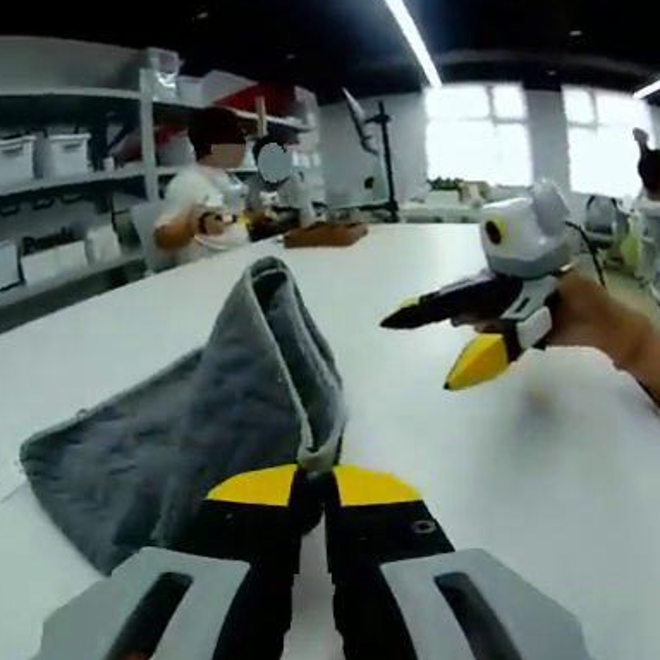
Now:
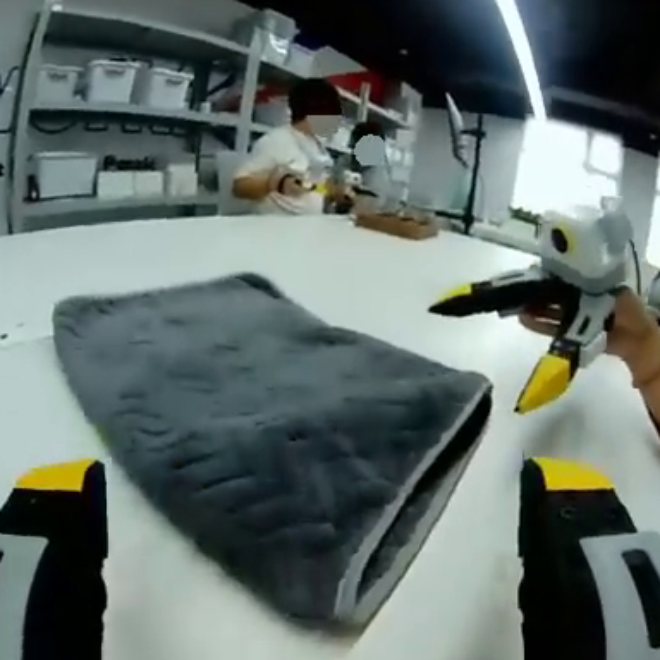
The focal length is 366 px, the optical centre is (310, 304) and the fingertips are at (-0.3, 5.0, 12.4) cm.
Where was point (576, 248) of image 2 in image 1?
[510, 236]
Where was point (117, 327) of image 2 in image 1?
[90, 456]
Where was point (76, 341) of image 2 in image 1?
[55, 485]
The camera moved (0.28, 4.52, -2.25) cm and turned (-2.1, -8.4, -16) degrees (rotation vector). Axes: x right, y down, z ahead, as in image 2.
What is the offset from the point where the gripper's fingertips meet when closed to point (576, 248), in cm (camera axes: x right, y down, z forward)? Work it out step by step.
In image 1: (510, 236)
Lens distortion: too large to triangulate
Estimated depth ≈ 23.7 cm
Right of the camera ≈ 21.7 cm
Down from the camera ≈ -4.6 cm
From the fingertips = (right, down, depth) − fingertips = (21.7, -4.6, 23.7) − (-0.3, 5.0, 12.4) = (22.0, -9.6, 11.3) cm
Would the fingertips close on that exact spot? no
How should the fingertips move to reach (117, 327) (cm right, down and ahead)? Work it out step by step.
In image 1: (90, 456)
Lens distortion: too large to triangulate
Estimated depth ≈ 28.8 cm
Right of the camera ≈ -16.9 cm
Down from the camera ≈ 2.0 cm
From the fingertips = (right, down, depth) − fingertips = (-16.9, 2.0, 28.8) − (-0.3, 5.0, 12.4) = (-16.6, -3.0, 16.4) cm
Would the fingertips close on that exact spot? no
